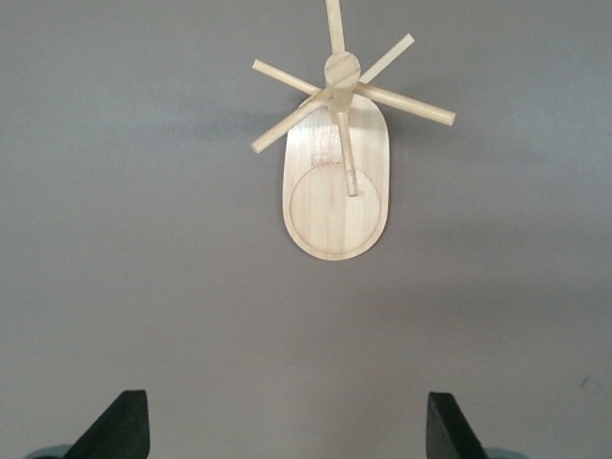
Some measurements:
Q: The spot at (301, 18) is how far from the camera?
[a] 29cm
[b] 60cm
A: b
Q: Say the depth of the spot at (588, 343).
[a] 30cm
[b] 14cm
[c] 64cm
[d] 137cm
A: c
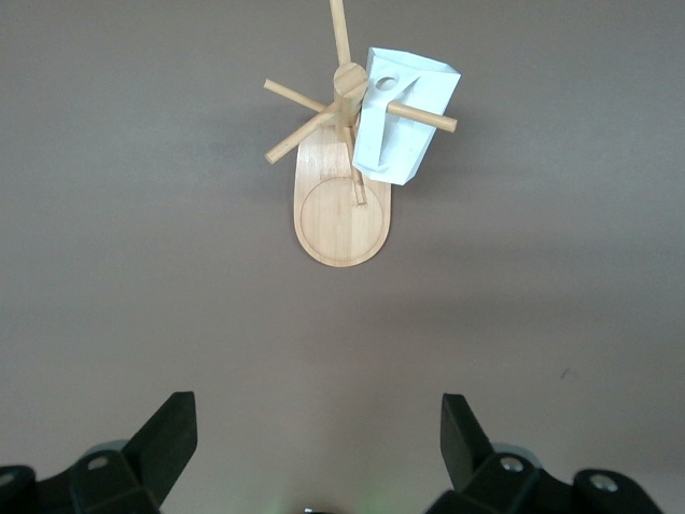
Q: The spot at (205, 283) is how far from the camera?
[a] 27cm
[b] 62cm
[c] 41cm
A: b
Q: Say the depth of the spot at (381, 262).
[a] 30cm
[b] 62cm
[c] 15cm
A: b
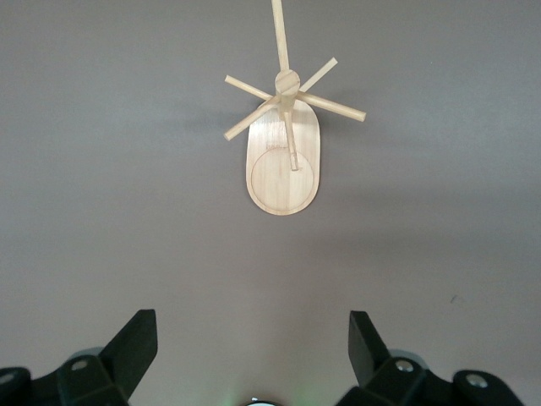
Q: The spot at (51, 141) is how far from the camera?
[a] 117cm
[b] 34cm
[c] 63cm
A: c
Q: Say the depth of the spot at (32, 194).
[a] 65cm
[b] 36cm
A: a
